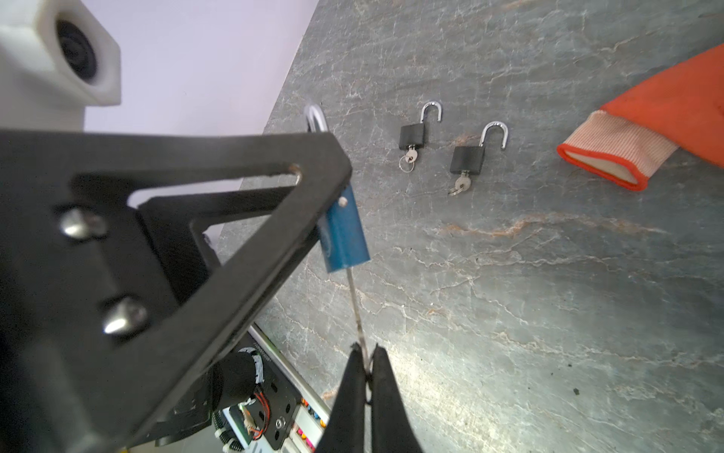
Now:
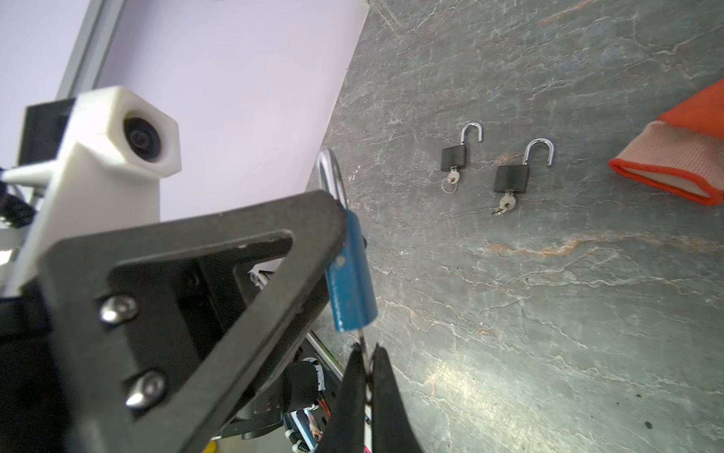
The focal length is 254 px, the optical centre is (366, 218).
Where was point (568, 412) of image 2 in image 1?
[508, 386]
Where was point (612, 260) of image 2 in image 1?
[553, 240]
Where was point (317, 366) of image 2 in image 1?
[255, 356]
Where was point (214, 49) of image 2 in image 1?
out of view
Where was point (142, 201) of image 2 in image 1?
moved
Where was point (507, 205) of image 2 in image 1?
[462, 186]
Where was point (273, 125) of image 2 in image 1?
[213, 84]
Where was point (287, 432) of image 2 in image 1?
[218, 431]
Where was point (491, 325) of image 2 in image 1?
[441, 305]
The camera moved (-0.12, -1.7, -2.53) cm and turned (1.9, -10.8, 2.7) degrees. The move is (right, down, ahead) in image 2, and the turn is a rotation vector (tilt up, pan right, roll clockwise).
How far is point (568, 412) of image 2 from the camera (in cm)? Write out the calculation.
In image 1: (508, 386)
Lens distortion: small, but non-square pixels can throw off triangulation
Depth by eye ≈ 21.8 cm
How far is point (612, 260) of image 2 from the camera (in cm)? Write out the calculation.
In image 1: (553, 240)
Lens distortion: small
Corrected for the turn = (553, 240) rotated by (-1.9, 10.8, -2.7) degrees = (642, 242)
Parallax in x = 642 - 612 = 30 px
Pixels from centre = 642 - 366 = 276 px
Depth = (focal length × move right - pixels from centre × move ahead) / parallax = (254 × (-0.12) - 276 × (-2.53)) / 30 = (-30.48 - (-698.28)) / 30 = 667.8 / 30 = 22.3 cm
